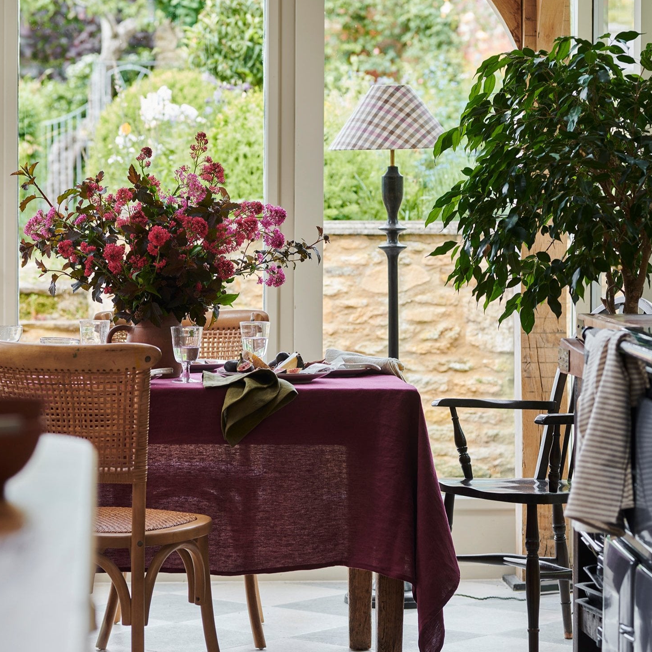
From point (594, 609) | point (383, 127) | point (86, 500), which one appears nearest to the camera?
point (86, 500)

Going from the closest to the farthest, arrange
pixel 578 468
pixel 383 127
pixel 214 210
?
1. pixel 578 468
2. pixel 214 210
3. pixel 383 127

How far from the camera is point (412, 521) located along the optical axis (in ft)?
13.6

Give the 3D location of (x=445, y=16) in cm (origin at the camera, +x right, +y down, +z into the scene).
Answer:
(46, -119, 690)

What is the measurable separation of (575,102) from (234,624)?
7.09 ft

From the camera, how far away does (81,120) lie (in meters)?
6.94

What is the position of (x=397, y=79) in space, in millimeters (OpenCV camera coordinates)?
(278, -952, 6971)

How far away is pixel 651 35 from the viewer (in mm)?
6160

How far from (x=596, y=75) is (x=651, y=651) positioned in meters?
2.01

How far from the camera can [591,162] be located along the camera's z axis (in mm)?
4403

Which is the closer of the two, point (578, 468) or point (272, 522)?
point (578, 468)

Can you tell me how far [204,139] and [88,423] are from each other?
133cm

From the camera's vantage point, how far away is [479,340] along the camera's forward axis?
7005 mm

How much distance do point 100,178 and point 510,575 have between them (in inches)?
110

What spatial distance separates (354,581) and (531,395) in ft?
5.42

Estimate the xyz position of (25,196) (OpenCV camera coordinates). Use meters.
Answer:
(-1.14, -0.49, 6.86)

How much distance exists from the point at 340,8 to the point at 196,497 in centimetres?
308

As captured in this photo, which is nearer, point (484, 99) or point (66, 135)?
point (484, 99)

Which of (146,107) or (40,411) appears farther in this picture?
(146,107)

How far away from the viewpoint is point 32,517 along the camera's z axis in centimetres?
124

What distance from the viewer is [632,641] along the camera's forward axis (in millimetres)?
3000

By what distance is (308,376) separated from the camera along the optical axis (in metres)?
4.47

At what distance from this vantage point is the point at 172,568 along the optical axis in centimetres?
452
